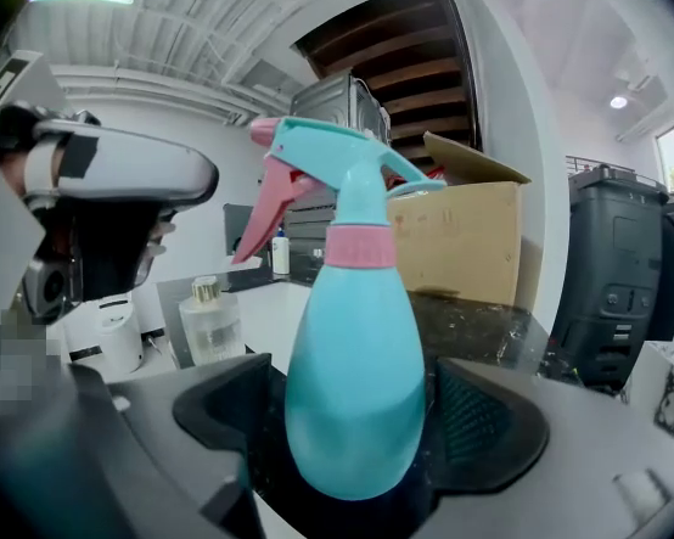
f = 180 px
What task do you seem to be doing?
Grasping a spray bottle
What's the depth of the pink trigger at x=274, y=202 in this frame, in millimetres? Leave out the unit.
83
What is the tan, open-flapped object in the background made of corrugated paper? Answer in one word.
Box
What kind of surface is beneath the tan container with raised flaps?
It is on a dark, shiny countertop.
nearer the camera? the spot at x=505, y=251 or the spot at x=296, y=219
spot at x=505, y=251
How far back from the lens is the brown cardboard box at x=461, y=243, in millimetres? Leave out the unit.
374
